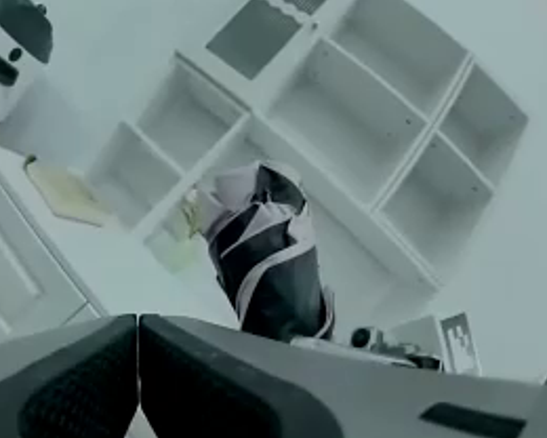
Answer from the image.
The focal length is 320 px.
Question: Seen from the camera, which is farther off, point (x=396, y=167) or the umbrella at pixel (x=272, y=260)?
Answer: point (x=396, y=167)

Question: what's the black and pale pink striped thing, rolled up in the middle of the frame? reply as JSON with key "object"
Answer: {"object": "folded umbrella"}

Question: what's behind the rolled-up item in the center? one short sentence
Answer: A white shelf unit with open compartments is behind it.

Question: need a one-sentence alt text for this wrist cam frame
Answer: A tilted gripper-camera view of a white room with empty cubby shelves and a few objects in front of them.

